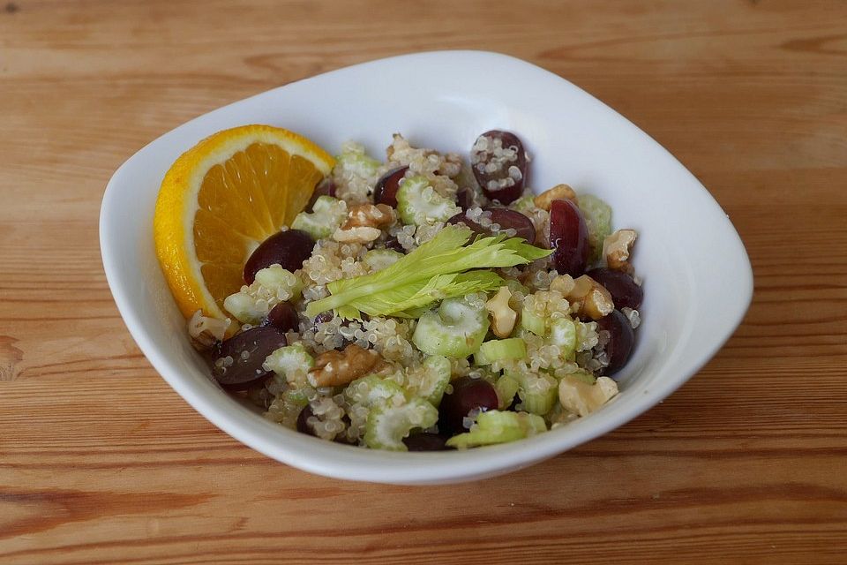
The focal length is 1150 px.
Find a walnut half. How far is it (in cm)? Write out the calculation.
Location: (344, 366)
Edge pixels: (308, 375), (381, 357)
Size in the image = sqrt((381 - 308)**2 + (375 - 357)**2) = 75 px
Real size ~ 1.9 cm
Depth = focal length * real size / size in the image = 1150 * 1.9 / 75 = 29.1 cm
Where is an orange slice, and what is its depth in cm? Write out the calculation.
Location: (229, 208)
Edge pixels: (169, 286), (289, 132)
Size in the image = sqrt((289 - 169)**2 + (286 - 132)**2) = 195 px
Real size ~ 5.5 cm
Depth = focal length * real size / size in the image = 1150 * 5.5 / 195 = 32.4 cm
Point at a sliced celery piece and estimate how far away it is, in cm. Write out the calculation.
Location: (498, 429)
Edge pixels: (447, 440), (543, 419)
Size in the image = sqrt((543 - 447)**2 + (440 - 419)**2) = 98 px
Real size ~ 2.4 cm
Depth = focal length * real size / size in the image = 1150 * 2.4 / 98 = 28.2 cm
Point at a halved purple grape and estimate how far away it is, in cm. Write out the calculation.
Location: (502, 221)
Edge pixels: (447, 220), (535, 228)
Size in the image = sqrt((535 - 447)**2 + (228 - 220)**2) = 88 px
Real size ~ 2.5 cm
Depth = focal length * real size / size in the image = 1150 * 2.5 / 88 = 32.7 cm
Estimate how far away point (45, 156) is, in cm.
40.7
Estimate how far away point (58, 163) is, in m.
0.404
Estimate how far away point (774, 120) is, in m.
0.416
